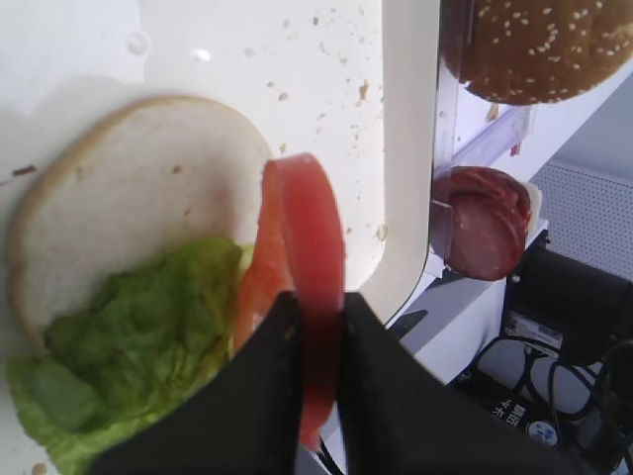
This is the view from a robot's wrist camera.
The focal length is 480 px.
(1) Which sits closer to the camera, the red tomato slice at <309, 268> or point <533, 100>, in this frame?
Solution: the red tomato slice at <309, 268>
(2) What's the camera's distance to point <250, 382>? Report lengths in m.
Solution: 0.077 m
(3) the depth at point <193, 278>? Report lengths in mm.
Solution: 151 mm
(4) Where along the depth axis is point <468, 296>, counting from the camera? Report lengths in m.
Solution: 0.440 m
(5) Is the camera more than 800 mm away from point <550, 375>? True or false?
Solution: false
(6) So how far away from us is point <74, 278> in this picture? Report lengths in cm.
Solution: 13.1 cm
